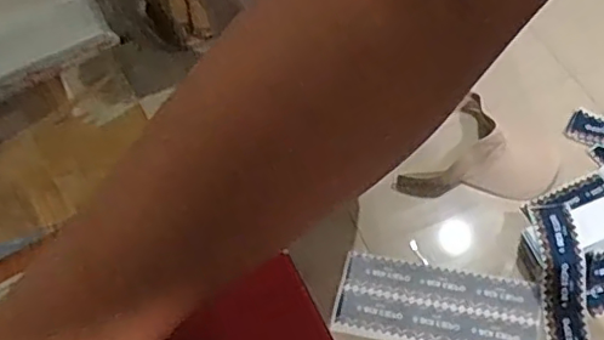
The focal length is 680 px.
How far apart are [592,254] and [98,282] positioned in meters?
1.087

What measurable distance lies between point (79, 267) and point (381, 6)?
15.4cm

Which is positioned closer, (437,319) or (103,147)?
(103,147)

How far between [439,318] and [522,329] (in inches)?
5.60

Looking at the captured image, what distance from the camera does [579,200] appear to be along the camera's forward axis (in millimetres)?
1254

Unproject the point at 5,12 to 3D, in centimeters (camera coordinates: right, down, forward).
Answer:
(-25.1, -13.4, 59.8)

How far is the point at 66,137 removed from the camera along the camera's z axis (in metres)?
0.555

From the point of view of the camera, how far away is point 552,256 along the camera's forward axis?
1154mm

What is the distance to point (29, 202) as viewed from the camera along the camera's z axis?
0.535 m

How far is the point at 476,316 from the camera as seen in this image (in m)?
1.178

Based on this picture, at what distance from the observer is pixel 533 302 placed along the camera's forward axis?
1169mm

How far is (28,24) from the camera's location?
59.2 centimetres

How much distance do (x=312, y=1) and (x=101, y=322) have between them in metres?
0.147

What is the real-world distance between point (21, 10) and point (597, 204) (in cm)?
98.5

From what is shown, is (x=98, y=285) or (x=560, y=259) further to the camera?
(x=560, y=259)

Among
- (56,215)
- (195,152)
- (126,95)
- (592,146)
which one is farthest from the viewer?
(592,146)

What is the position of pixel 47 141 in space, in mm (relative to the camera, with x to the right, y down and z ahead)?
(-200, -23, 555)

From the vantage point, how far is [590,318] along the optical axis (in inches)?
44.70

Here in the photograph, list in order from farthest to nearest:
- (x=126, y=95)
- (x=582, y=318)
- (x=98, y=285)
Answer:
(x=582, y=318), (x=126, y=95), (x=98, y=285)

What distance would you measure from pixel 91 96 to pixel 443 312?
2.666 feet

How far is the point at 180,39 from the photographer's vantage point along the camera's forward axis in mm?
1582

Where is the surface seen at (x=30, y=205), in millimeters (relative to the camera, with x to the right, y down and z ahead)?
(-204, 27, 533)

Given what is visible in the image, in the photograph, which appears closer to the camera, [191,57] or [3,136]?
[3,136]
